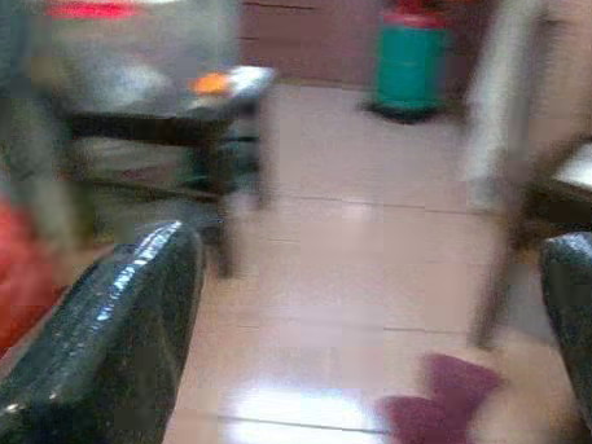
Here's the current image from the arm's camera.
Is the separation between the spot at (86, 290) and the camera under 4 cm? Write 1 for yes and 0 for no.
0
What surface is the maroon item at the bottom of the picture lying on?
The tiled floor
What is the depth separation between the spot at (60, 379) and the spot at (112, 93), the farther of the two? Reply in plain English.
In this image, the spot at (112, 93) is behind the spot at (60, 379) by roughly 102.5 cm.
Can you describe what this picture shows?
A blurry indoor view between two dark gripper fingers shows a shiny light tiled floor with dark-legged furniture at the sides, a maroon item in front and a green object at the back.
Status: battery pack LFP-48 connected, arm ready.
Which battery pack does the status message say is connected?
LFP-48
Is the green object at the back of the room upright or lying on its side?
It is upright.
